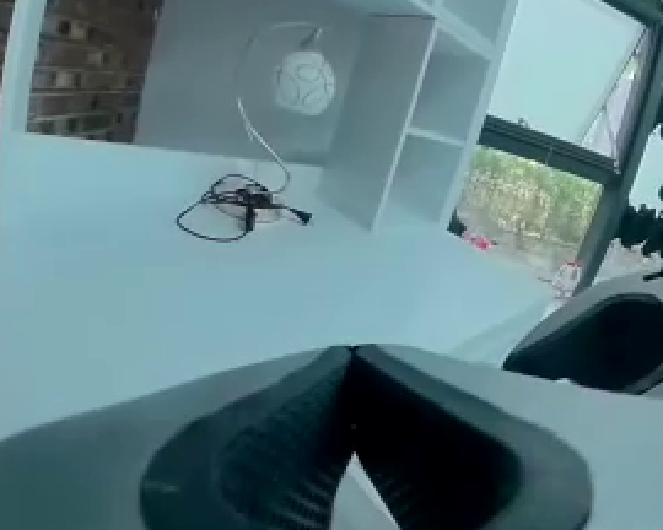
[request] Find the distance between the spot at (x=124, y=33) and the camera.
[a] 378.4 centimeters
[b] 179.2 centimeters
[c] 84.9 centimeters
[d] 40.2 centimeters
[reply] [c]
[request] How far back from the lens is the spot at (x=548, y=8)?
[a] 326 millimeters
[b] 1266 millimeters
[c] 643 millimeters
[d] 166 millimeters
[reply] [b]
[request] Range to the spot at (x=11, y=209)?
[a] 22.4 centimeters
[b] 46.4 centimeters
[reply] [b]
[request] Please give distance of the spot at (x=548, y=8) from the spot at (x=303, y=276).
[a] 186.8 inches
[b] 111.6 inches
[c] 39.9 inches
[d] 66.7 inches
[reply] [d]
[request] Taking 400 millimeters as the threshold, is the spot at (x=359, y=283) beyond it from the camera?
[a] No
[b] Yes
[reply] [b]
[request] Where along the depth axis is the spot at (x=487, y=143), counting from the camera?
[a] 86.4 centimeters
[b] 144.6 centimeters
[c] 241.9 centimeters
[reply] [b]
